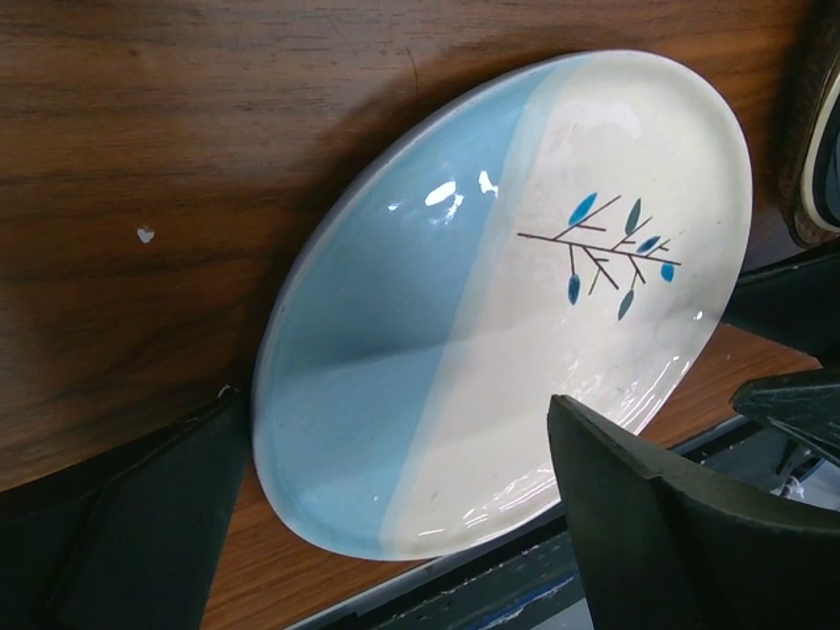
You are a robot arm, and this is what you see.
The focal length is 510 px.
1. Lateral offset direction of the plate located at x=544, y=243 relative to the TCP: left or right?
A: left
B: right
B: right
